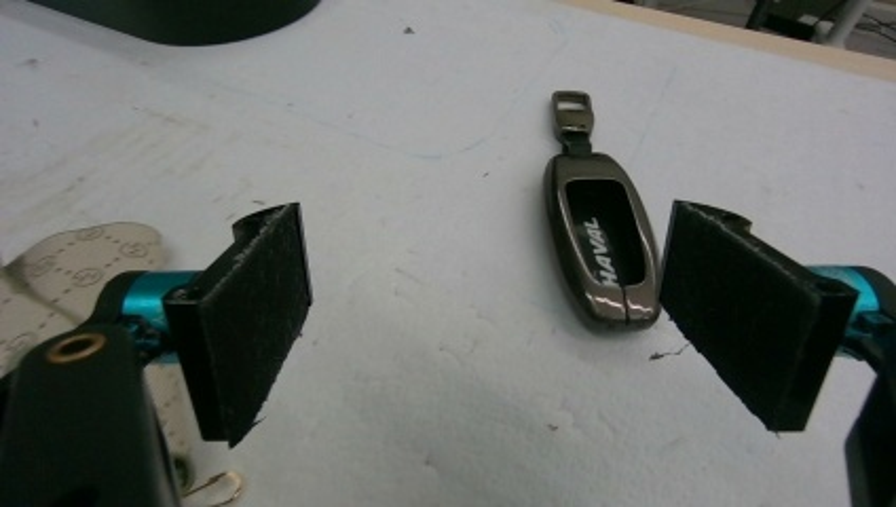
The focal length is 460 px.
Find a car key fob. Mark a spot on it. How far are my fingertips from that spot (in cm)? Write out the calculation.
Where the fingertips would meet: at (483, 279), depth ~ 11.2 cm
Car key fob: at (605, 243), depth ~ 18.4 cm
Ahead = object depth - fingertip depth = 18.4 - 11.2 = 7.2 cm
Right of the fingertips ~ 5.4 cm
Down from the fingertips ~ -1.0 cm
Straight-line distance = sqrt(ahead**2 + right**2 + down**2) = sqrt(7.2**2 + 5.4**2 + (-1.0)**2) = 9.1 cm
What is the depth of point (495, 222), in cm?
20.2
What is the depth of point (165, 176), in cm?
22.1
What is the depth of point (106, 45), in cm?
31.0
